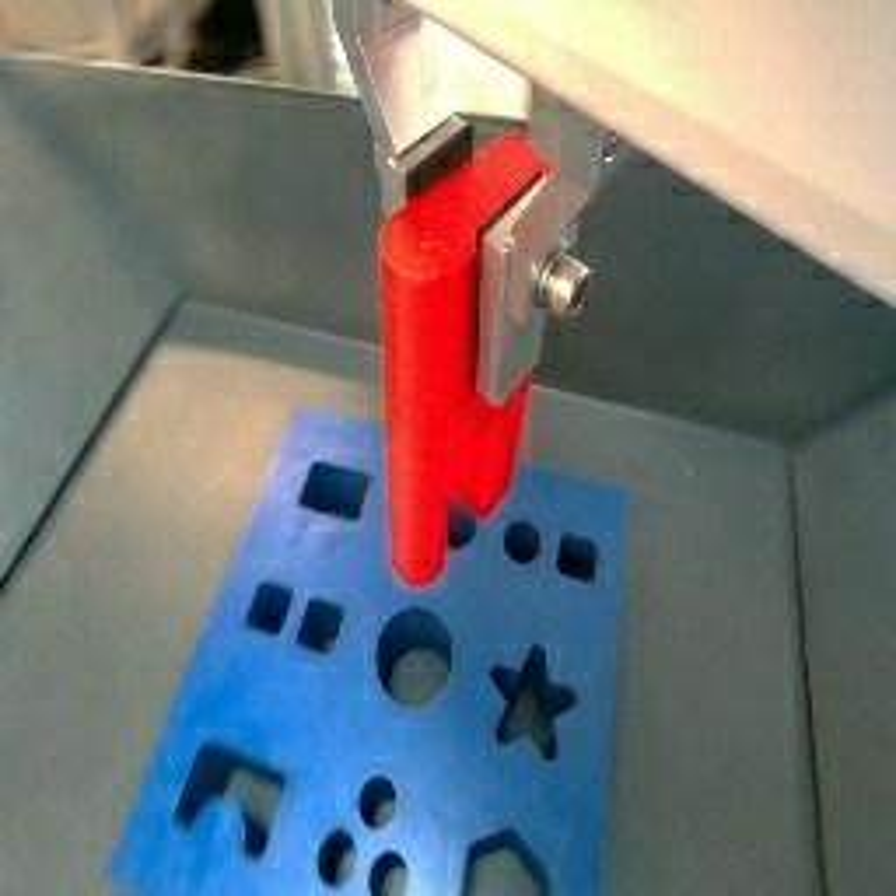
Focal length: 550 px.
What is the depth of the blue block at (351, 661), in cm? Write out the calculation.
Physical size ≈ 23.2 cm
Edge pixels: (196, 652), (612, 678)
Size in pixels = √((612 - 196)² + (678 - 652)²) = 417 px
Depth = focal length × physical size / size in pixels = 550 × 23.2 / 417 = 30.6 cm
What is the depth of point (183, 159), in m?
0.43
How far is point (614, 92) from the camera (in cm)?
7.2
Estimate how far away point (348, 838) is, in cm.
26.9
